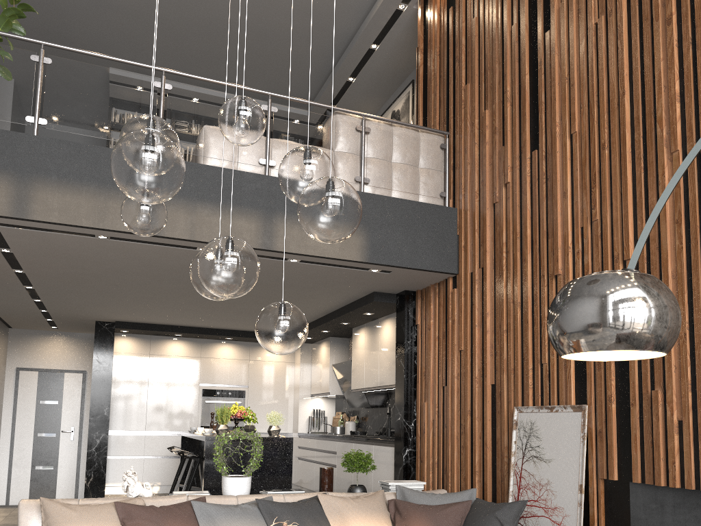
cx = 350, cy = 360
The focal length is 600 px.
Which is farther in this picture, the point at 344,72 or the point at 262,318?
the point at 344,72

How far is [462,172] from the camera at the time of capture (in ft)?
17.4

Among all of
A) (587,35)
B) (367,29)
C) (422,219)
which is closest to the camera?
(587,35)

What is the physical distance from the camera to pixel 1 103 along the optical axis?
4.16 meters

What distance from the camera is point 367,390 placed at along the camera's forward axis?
7351 millimetres

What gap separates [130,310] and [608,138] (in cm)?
576

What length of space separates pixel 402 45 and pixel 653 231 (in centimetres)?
486

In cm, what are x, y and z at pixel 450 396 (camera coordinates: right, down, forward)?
(88, 32, 531)

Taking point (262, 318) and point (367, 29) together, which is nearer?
point (262, 318)

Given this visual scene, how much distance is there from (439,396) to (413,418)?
516 mm

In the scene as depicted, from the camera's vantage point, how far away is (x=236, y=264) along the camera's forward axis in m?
2.21

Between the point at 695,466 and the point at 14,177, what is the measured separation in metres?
4.54

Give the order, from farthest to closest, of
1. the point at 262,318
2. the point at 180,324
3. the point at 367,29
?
1. the point at 180,324
2. the point at 367,29
3. the point at 262,318

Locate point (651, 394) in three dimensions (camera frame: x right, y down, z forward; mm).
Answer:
(1681, 191, 3349)

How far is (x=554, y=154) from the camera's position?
13.7 feet

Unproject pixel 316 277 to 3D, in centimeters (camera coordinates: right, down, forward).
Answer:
(-31, -77, 556)

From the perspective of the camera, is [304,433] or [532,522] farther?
[304,433]

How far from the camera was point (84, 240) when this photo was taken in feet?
14.9

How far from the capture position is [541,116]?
14.3ft

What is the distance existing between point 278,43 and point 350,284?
366 centimetres

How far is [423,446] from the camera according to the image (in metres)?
5.68

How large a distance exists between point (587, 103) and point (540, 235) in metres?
0.90

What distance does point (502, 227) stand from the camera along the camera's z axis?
470cm
